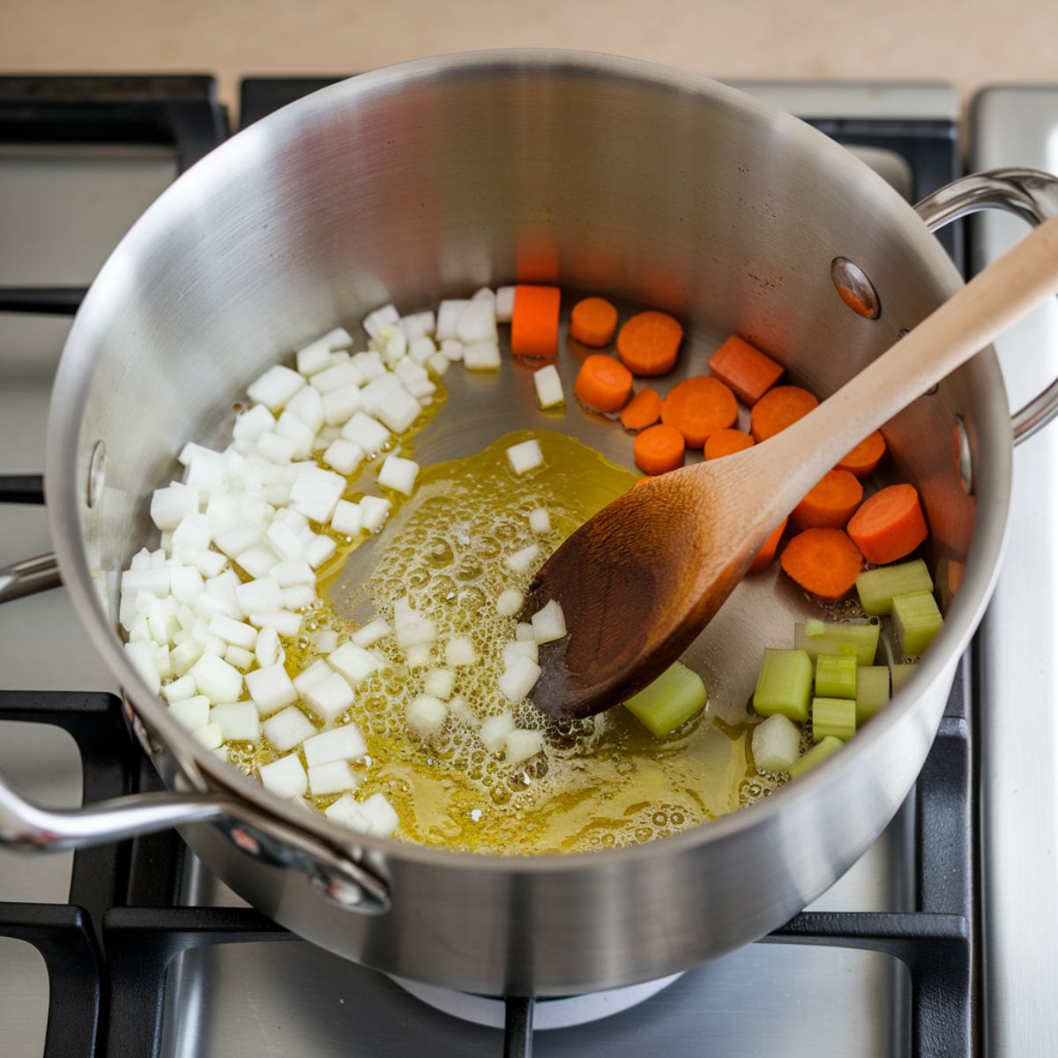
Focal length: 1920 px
How wide is the carrot round seen at [889, 525] from the gripper's point of view?
0.8 inches
What is the length of the metal rivet seen at [96, 474] at its widest or tallest, whichever is longer?
0.6 inches
how long is the onion cube seen at [334, 746]
0.6 inches
